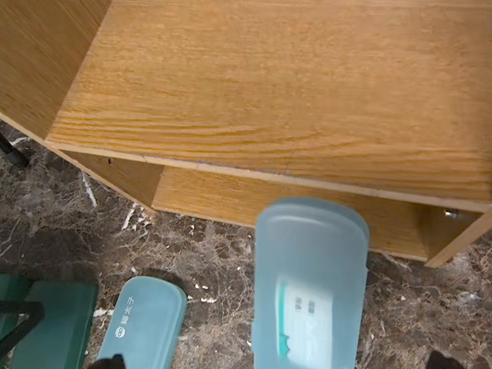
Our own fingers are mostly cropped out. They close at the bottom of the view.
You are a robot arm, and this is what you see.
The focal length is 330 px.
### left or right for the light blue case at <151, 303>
Left, as far as I can tell.

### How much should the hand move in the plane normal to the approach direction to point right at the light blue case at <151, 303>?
It's 12.8 centimetres to the left and 18.1 centimetres down in the gripper's frame.

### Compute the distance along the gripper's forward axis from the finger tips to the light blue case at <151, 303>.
The light blue case at <151, 303>: 19.7 centimetres.

